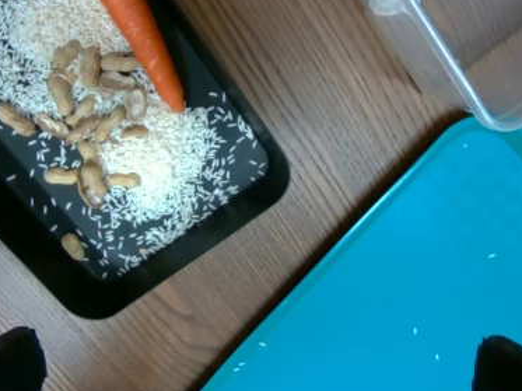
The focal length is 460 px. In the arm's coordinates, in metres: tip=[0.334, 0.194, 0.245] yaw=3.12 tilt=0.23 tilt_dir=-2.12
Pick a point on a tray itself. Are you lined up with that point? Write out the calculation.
Tray itself: at (487, 252)
Going straight down, the gripper lands at: (220, 149)
Gap right in the image ~ 0.223 m
Gap up in the image ~ -0.088 m
Image right, in the arm's axes = (cos(yaw), sin(yaw)) = (cos(3.12), sin(3.12)) = (-1.000, 0.022)
Image up, in the arm's axes = (-sin(yaw), cos(yaw)) = (-0.022, -1.000)
Move = gap right * image right + gap up * image up = 0.223 * (-1.000, 0.022) + (-0.088) * (-0.022, -1.000) = (-0.221, 0.093) m
New position = tip + move = (0.334, 0.194) + (-0.221, 0.093) = (0.113, 0.287) m
Length of the move = sqrt((-0.221)**2 + 0.093**2) = 0.240 m
Lined up (within 0.02 m)? 0.240 >= 0.02, so no
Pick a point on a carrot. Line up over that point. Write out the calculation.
Carrot: at (139, 23)
Going straight down, the gripper lands at: (220, 149)
Gap right in the image ~ -0.051 m
Gap up in the image ~ 0.086 m
Image right, in the arm's axes = (cos(yaw), sin(yaw)) = (cos(3.12), sin(3.12)) = (-1.000, 0.022)
Image up, in the arm's axes = (-sin(yaw), cos(yaw)) = (-0.022, -1.000)
Move = gap right * image right + gap up * image up = -0.051 * (-1.000, 0.022) + 0.086 * (-0.022, -1.000) = (0.049, -0.087) m
New position = tip + move = (0.334, 0.194) + (0.049, -0.087) = (0.383, 0.107) m
Length of the move = sqrt(0.049**2 + (-0.087)**2) = 0.100 m
Lined up already (within 0.02 m)? 0.100 >= 0.02, so no
